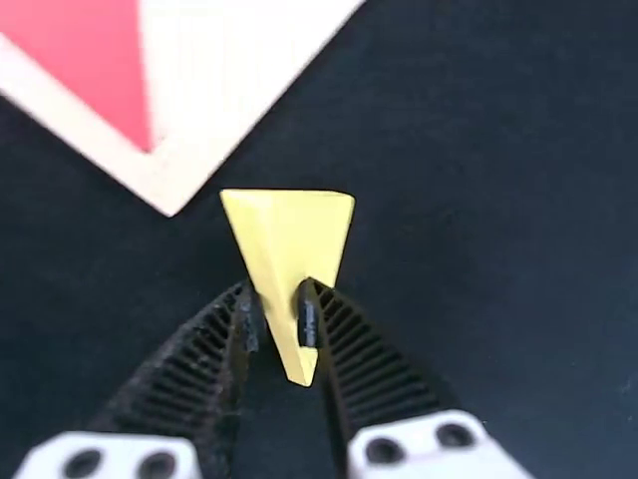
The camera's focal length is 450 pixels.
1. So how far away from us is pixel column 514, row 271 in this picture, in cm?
About 18 cm
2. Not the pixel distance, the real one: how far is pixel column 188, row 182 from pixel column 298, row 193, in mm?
About 31 mm
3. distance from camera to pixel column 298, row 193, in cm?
About 13 cm
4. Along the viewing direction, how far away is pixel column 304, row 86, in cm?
About 13 cm
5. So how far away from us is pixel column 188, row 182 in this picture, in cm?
About 13 cm
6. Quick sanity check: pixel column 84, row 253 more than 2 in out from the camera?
Yep
